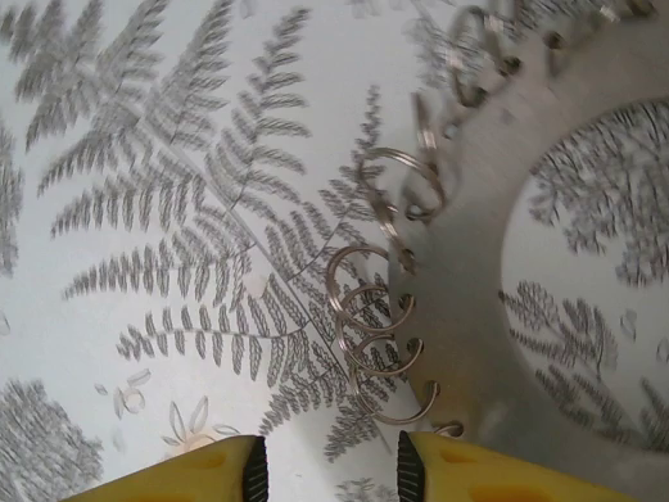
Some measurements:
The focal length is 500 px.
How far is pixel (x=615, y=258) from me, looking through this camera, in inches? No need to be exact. 5 in
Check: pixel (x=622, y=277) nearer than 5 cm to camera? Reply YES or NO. NO
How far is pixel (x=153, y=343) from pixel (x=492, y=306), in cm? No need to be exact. 9 cm
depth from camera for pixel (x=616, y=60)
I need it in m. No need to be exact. 0.13 m
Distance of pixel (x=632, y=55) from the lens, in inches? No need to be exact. 5 in
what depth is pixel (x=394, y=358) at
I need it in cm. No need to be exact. 13 cm
